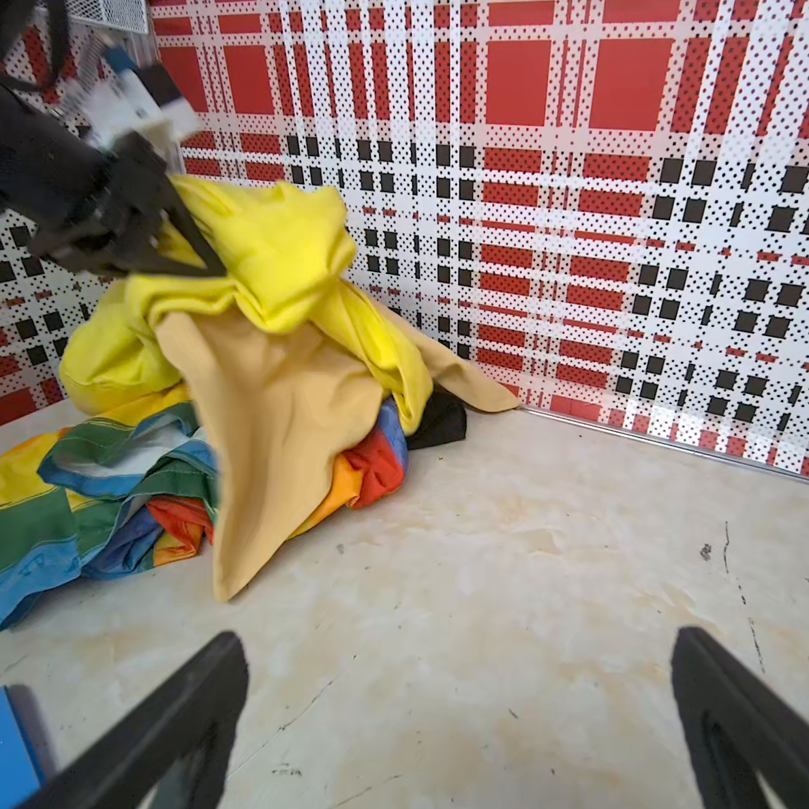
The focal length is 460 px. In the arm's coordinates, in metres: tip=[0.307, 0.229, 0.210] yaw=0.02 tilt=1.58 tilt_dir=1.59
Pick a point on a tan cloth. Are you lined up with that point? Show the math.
Tan cloth: pixel (277, 424)
Where the gripper would land if lowered vertically: below the image
Gap right in the image ≈ -0.144 m
Gap up in the image ≈ 0.271 m
Image right, in the arm's axes = (cos(yaw), sin(yaw)) = (cos(0.02), sin(0.02)) = (1.000, 0.020)
Image up, in the arm's axes = (-sin(yaw), cos(yaw)) = (-0.020, 1.000)
Move = gap right × image right + gap up × image up = -0.144 × (1.000, 0.020) + 0.271 × (-0.020, 1.000) = (-0.149, 0.268) m
Target = tip + move = (0.307, 0.229) + (-0.149, 0.268) = (0.158, 0.497) m
Length of the move = √((-0.149)² + 0.268²) = 0.307 m
Lined up (within 0.02 m)? 0.307 ≥ 0.02, so no
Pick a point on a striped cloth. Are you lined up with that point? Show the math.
Striped cloth: pixel (36, 523)
Where the gripper would land if lowered vertically: below the image
Gap right in the image ≈ -0.290 m
Gap up in the image ≈ 0.194 m
Image right, in the arm's axes = (cos(yaw), sin(yaw)) = (cos(0.02), sin(0.02)) = (1.000, 0.020)
Image up, in the arm's axes = (-sin(yaw), cos(yaw)) = (-0.020, 1.000)
Move = gap right × image right + gap up × image up = -0.290 × (1.000, 0.020) + 0.194 × (-0.020, 1.000) = (-0.294, 0.188) m
Target = tip + move = (0.307, 0.229) + (-0.294, 0.188) = (0.013, 0.417) m
Length of the move = √((-0.294)² + 0.188²) = 0.349 m
Lined up (within 0.02 m)? 0.349 ≥ 0.02, so no
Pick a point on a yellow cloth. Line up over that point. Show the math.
Yellow cloth: pixel (283, 247)
Where the gripper would land if lowered vertically: below the image
Gap right in the image ≈ -0.134 m
Gap up in the image ≈ 0.309 m
Image right, in the arm's axes = (cos(yaw), sin(yaw)) = (cos(0.02), sin(0.02)) = (1.000, 0.020)
Image up, in the arm's axes = (-sin(yaw), cos(yaw)) = (-0.020, 1.000)
Move = gap right × image right + gap up × image up = -0.134 × (1.000, 0.020) + 0.309 × (-0.020, 1.000) = (-0.140, 0.306) m
Target = tip + move = (0.307, 0.229) + (-0.140, 0.306) = (0.167, 0.535) m
Length of the move = √((-0.140)² + 0.306²) = 0.337 m
Already lined up (within 0.02 m)? 0.337 ≥ 0.02, so no
